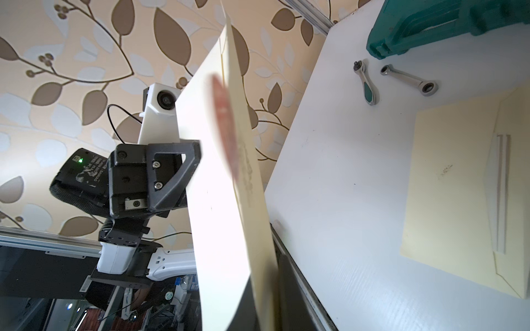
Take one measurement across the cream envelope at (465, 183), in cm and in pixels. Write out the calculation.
Real size: about 21.4 cm
Endpoints: (465, 101), (465, 278)
Size in pixels = 278 - 101 = 177 px
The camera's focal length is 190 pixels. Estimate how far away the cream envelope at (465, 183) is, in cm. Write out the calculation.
Distance from the camera = focal length * real size / size in pixels = 190 * 21.4 / 177 = 23.0 cm
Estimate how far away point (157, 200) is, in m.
0.191
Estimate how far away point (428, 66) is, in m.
0.319
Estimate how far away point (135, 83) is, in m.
0.582
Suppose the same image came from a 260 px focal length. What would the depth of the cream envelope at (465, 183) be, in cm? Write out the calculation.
Distance from the camera = focal length * real size / size in pixels = 260 * 21.4 / 177 = 31.4 cm
